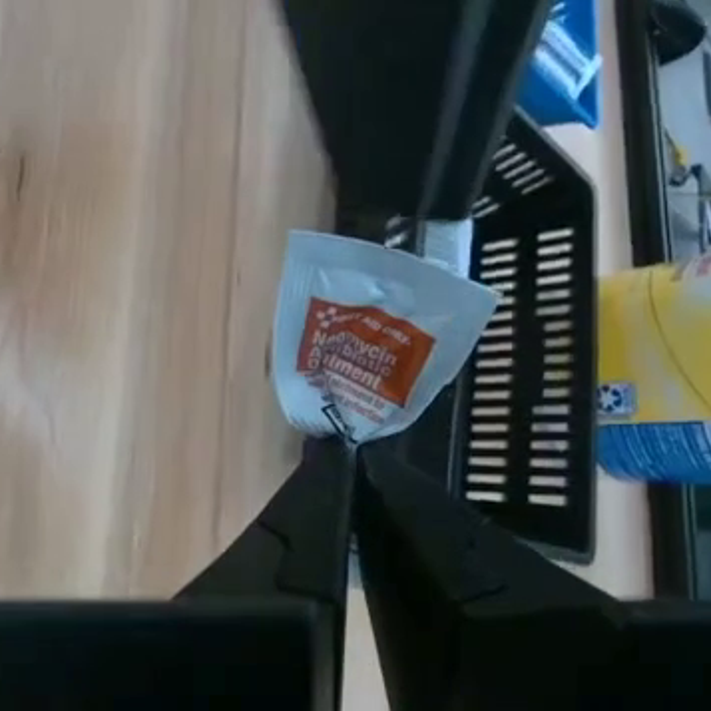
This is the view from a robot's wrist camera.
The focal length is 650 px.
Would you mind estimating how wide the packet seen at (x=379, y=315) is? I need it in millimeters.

30 millimeters.

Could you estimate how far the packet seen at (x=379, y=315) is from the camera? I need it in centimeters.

9.9 centimeters.

